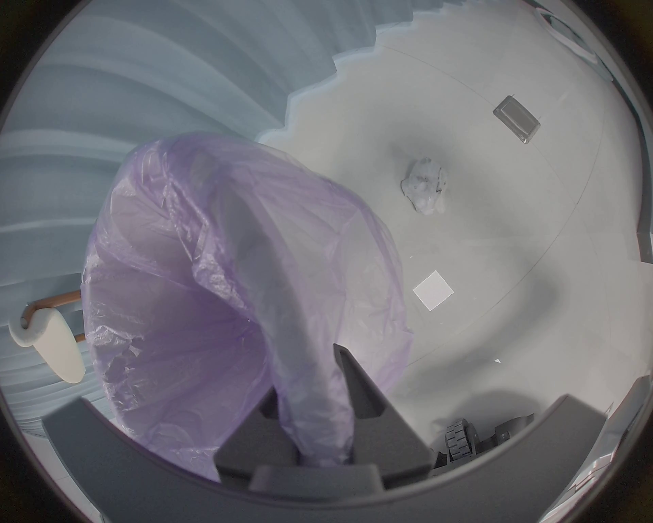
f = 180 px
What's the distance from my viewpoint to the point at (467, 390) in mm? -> About 329mm.
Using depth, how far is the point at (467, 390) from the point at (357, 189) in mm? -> About 620mm.
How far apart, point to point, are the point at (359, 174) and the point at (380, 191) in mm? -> About 69mm.
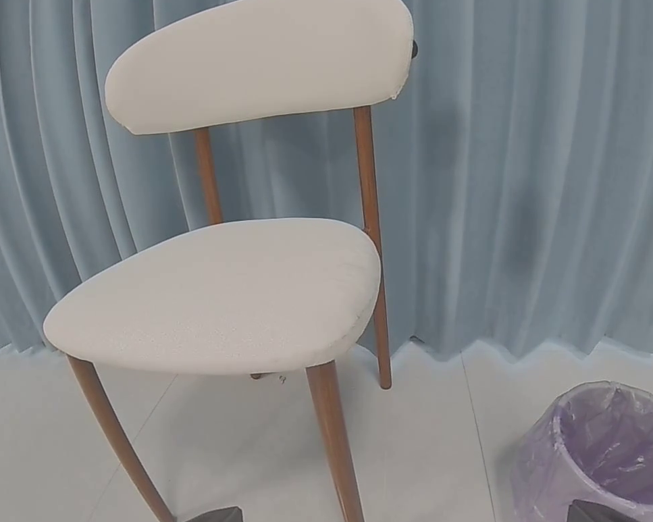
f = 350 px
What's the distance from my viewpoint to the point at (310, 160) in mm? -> About 761mm.
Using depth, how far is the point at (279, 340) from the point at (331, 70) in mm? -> About 391mm.
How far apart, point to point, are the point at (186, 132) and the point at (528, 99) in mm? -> About 679mm.
